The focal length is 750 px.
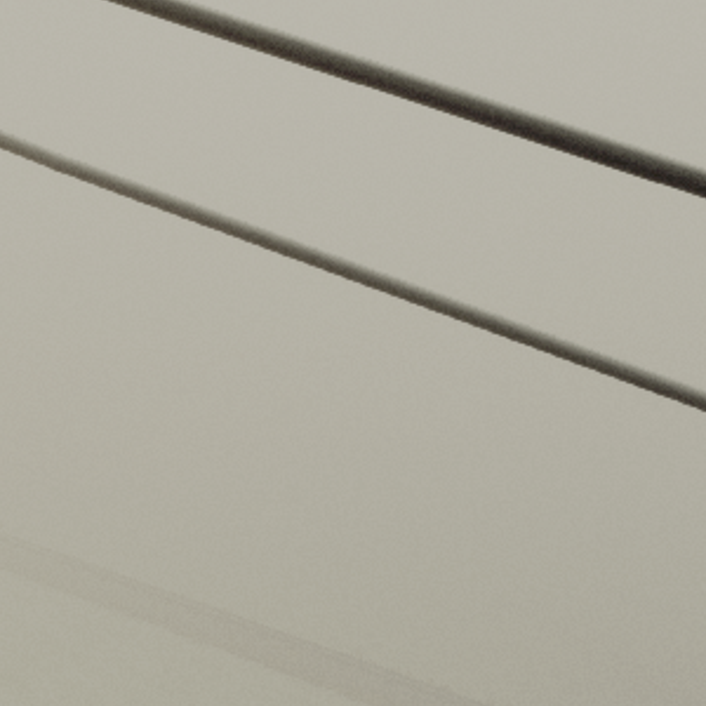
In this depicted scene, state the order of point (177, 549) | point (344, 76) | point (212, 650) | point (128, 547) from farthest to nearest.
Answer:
1. point (177, 549)
2. point (128, 547)
3. point (212, 650)
4. point (344, 76)

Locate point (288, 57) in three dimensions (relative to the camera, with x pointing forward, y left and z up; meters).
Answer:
(1.92, 0.17, 0.81)

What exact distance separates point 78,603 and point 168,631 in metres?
5.04

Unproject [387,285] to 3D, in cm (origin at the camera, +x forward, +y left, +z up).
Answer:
(313, -15, 31)

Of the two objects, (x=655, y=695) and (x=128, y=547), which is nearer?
(x=128, y=547)

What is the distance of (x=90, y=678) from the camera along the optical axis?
112 feet

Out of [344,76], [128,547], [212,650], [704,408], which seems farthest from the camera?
[128,547]

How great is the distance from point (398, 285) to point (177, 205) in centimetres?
103

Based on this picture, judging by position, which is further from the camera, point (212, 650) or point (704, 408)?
point (212, 650)
